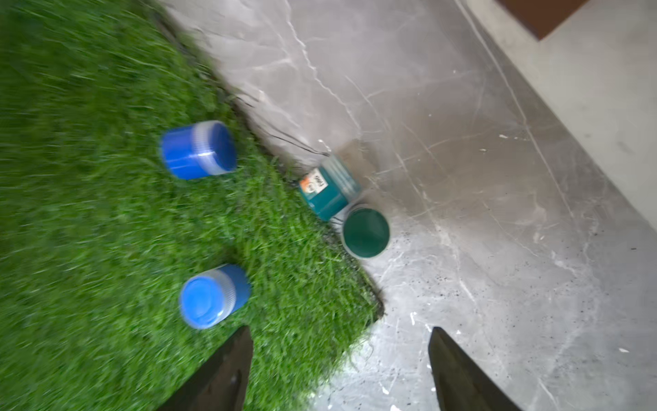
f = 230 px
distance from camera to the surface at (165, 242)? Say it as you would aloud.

nineteen centimetres

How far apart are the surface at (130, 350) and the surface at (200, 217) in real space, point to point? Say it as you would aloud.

twelve centimetres

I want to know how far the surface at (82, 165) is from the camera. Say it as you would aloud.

nineteen centimetres

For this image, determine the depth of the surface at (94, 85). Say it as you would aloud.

eighteen centimetres

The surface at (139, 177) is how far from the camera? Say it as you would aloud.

nineteen centimetres

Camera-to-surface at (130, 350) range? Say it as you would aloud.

twenty centimetres

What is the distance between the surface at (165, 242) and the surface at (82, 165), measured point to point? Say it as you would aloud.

eight centimetres

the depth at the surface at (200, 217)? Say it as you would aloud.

nineteen centimetres

